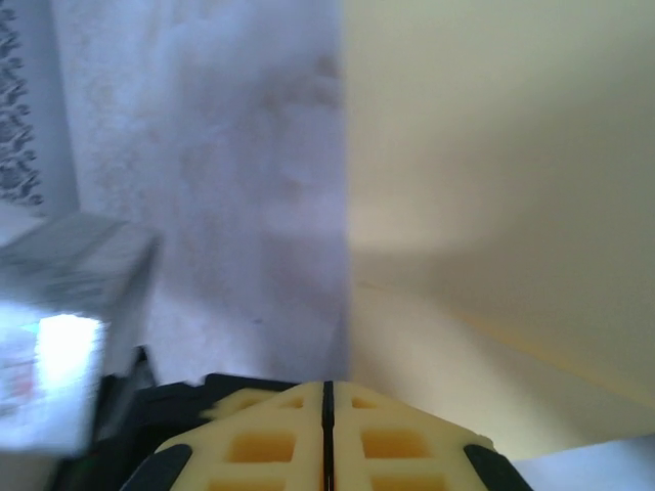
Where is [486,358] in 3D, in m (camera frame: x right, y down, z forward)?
(0.043, 0.029, 0.109)

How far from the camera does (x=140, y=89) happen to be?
28.9 cm

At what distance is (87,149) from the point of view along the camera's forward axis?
45.0cm

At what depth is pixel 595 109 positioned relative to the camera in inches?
3.25

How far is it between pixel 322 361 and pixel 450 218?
8.5 cm

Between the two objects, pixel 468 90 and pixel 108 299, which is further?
pixel 468 90

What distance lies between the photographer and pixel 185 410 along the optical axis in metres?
0.123

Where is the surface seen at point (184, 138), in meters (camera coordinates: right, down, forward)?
(-0.086, -0.067, 0.241)

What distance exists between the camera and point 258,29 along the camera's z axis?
16.9cm

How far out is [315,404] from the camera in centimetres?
7.8

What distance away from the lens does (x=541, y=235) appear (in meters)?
0.094

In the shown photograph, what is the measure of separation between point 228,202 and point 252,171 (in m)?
0.029

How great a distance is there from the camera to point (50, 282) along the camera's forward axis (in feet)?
0.248

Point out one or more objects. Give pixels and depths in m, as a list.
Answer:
- blurred pale block [61, 348]: 0.079 m

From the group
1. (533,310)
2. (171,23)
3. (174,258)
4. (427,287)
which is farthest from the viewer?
(174,258)

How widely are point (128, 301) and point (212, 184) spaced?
0.139m

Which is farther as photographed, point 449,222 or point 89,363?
point 449,222

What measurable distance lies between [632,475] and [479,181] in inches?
2.90
